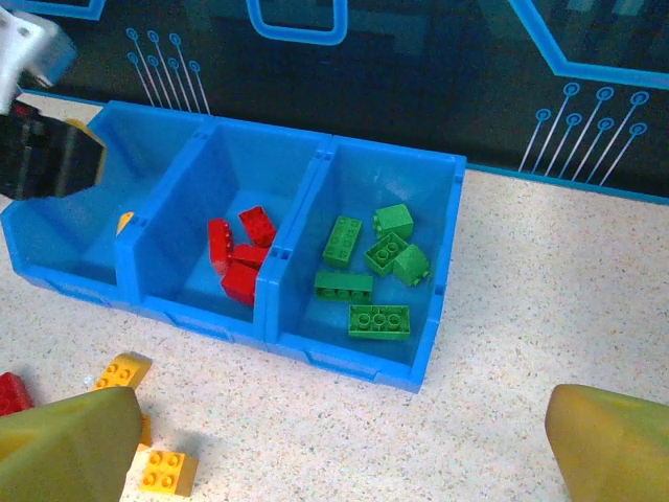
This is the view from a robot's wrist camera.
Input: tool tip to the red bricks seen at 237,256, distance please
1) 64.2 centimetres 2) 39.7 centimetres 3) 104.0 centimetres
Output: 2)
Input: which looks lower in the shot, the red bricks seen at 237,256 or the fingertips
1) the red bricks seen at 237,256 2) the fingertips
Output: 2)
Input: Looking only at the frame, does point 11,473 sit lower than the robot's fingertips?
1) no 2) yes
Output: 2)
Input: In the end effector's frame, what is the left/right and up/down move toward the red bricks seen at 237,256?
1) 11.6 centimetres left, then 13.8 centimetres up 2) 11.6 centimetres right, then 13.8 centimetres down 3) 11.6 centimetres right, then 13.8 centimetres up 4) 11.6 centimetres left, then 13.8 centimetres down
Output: 4)
